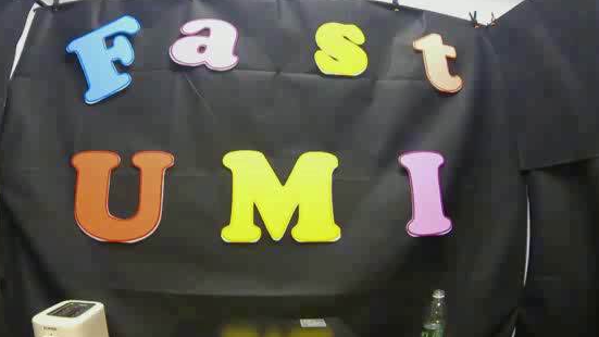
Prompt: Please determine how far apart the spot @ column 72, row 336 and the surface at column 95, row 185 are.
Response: 0.50 m

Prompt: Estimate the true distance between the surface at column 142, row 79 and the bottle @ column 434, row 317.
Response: 1.09 m

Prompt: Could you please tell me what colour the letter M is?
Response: The letter M is yellow.

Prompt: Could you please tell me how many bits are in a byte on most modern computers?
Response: Eight bits

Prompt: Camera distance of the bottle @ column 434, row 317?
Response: 0.70 m

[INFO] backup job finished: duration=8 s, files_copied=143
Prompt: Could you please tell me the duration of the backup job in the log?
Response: 8 s

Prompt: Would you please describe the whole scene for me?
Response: Large, colourful letters spelling "Fast UMI" in two rows are attached to a black cloth backdrop. Along the bottom edge, part of a white object with a dark top is visible on the left, and a clear bottle stands towards the right.

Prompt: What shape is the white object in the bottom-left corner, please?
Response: Boxy, with rounded edges

